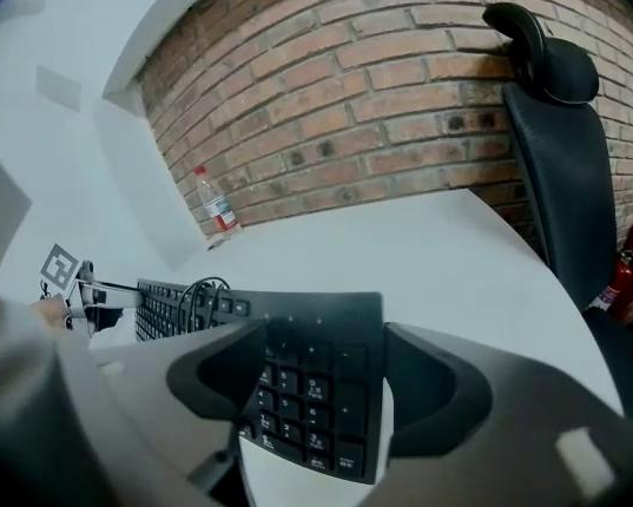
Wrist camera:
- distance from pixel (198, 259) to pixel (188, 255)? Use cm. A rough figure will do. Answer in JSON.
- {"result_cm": 21}
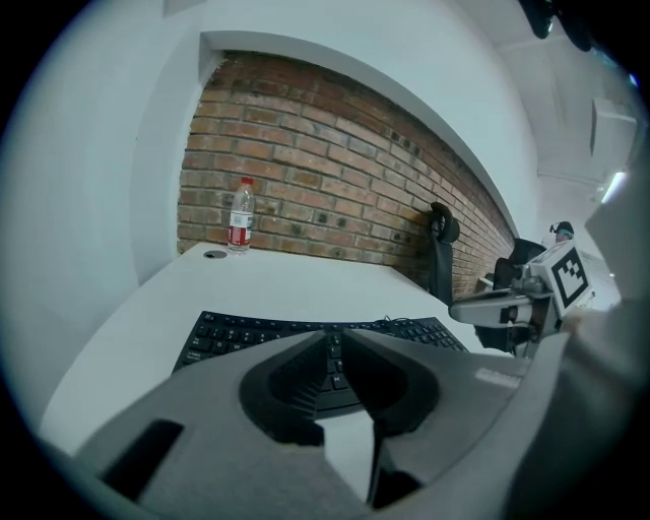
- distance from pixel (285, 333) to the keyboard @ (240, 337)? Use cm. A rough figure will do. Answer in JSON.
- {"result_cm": 6}
